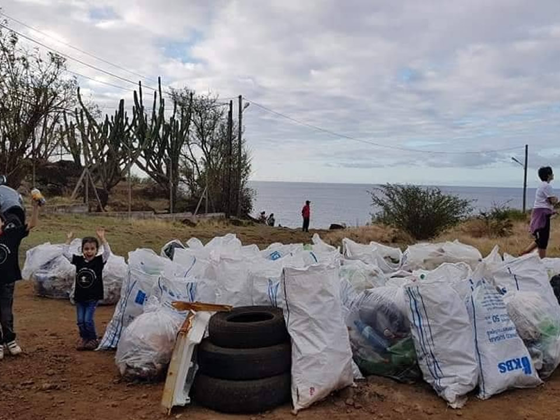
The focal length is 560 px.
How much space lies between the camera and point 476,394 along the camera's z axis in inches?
151

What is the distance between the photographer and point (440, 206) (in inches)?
590

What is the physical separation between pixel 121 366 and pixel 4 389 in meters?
0.78

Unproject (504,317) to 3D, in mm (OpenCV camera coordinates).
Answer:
(1611, 769, 4037)

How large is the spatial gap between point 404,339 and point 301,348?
884 mm

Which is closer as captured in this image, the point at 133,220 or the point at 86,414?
the point at 86,414

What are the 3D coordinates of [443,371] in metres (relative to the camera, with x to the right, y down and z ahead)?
(1.11, 1.09, 3.81)

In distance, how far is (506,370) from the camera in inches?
151

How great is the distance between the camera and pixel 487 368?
3.81m

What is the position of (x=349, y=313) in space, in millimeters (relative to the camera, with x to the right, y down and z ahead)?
(533, 791, 4296)

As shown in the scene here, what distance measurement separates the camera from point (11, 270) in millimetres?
4475

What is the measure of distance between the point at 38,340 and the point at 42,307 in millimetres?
1409

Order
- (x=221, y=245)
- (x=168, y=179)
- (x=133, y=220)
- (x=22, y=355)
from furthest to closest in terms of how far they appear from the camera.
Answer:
(x=168, y=179) → (x=133, y=220) → (x=221, y=245) → (x=22, y=355)

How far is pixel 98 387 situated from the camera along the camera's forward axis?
3.93 m

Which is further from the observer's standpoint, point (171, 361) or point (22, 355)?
point (22, 355)

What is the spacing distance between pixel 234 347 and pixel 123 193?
961 inches

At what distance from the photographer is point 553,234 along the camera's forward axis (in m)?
18.8

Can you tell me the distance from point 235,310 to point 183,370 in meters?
0.69

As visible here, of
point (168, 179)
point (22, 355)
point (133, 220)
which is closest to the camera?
point (22, 355)

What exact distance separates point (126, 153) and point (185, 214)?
5639mm

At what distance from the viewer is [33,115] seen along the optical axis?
54.9ft

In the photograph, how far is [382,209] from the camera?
16028 millimetres

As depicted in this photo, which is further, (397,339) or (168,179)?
(168,179)
